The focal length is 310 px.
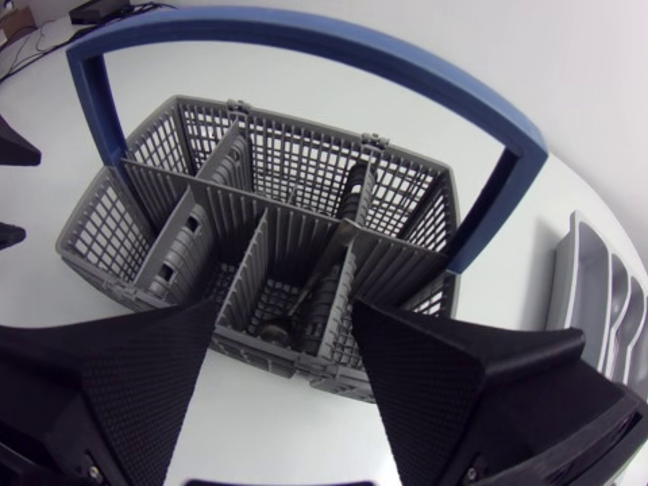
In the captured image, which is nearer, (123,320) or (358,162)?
(123,320)

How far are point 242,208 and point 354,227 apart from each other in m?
0.07

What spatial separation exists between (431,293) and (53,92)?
0.69 meters

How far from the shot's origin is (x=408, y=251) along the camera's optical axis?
168 millimetres

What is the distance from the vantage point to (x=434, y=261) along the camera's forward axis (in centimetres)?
16.8

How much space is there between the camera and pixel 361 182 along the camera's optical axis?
20.0cm

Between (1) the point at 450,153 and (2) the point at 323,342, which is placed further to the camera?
(1) the point at 450,153

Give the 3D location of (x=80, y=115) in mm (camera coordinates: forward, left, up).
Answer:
(338, 378, 200)

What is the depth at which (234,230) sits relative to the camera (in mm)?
203

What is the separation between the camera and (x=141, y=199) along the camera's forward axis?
188mm

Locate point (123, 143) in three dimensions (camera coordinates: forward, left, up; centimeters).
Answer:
(15.3, 12.3, 6.1)

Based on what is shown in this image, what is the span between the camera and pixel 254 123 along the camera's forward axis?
0.689 feet

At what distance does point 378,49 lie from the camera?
0.07 m

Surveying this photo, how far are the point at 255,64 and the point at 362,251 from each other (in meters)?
0.42

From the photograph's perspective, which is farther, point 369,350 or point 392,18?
point 392,18

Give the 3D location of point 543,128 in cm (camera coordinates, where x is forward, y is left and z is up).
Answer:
(46.2, -44.2, 21.3)

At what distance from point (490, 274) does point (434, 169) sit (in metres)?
0.17

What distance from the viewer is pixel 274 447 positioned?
19.7 centimetres

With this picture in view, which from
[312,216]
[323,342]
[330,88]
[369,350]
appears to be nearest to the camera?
[369,350]

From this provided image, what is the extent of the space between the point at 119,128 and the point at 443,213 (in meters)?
0.21

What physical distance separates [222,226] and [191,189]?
0.120 ft

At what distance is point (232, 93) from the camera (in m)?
0.39

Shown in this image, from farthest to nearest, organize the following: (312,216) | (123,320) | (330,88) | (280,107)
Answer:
1. (330,88)
2. (280,107)
3. (312,216)
4. (123,320)
